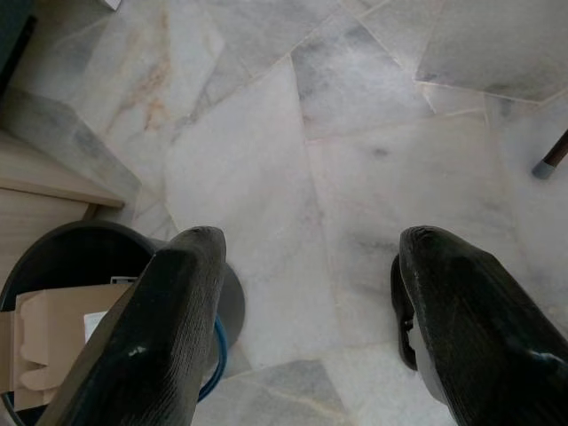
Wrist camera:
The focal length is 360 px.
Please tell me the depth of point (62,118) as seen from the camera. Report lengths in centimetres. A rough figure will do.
About 87 centimetres.
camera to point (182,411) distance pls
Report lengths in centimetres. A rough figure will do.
About 7 centimetres.
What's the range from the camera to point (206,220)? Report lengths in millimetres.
About 737 millimetres.
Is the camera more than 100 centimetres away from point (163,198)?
No.
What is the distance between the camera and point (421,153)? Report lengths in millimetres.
About 642 millimetres.
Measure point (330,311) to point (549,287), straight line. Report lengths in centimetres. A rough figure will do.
About 35 centimetres.
